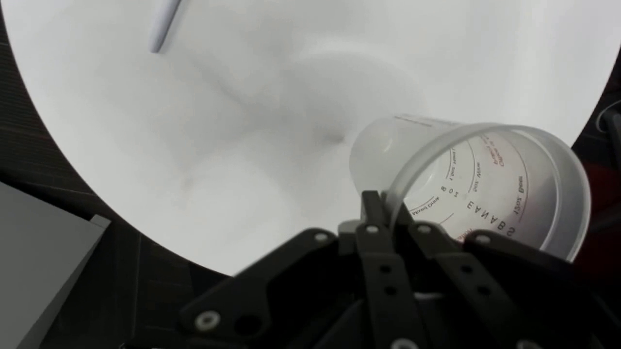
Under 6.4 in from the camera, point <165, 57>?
no
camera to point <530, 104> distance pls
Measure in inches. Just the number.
15.6
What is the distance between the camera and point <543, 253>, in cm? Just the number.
11.3
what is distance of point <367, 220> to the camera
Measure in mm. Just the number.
137
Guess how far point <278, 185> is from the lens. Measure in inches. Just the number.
16.7
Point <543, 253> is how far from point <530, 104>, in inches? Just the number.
13.5
